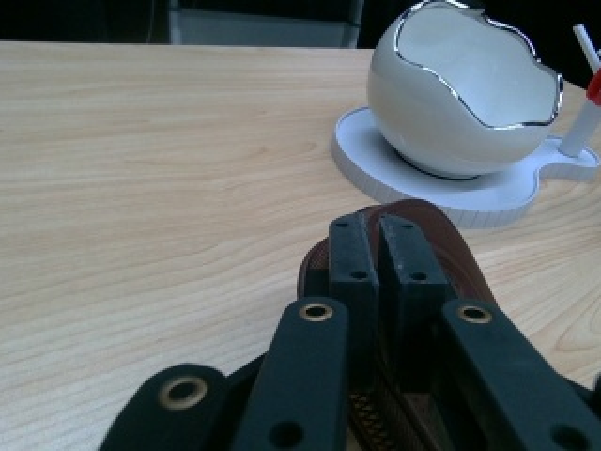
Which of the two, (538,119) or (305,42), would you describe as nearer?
(538,119)

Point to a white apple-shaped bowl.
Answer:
[464, 93]

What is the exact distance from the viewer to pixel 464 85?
0.325m

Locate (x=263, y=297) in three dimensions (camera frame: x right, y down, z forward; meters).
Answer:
(-0.018, 0.036, 0.205)

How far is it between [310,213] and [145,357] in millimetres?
130

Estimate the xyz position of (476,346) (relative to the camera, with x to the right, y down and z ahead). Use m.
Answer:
(0.027, 0.019, 0.061)

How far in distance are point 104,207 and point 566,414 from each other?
0.798 ft

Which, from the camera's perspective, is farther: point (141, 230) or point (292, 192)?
point (292, 192)

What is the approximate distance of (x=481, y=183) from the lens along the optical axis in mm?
297

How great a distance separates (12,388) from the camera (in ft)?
0.519

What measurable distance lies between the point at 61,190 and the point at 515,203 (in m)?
0.295

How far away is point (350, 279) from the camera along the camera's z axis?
3.10 inches

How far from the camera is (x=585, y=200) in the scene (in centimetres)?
32.6

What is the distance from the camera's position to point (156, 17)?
1626mm

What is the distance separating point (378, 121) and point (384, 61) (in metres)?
0.042

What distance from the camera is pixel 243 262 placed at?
8.74 inches

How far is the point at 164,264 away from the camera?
0.214 m

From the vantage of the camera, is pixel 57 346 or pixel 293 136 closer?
pixel 57 346

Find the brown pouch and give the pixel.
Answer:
(459, 258)
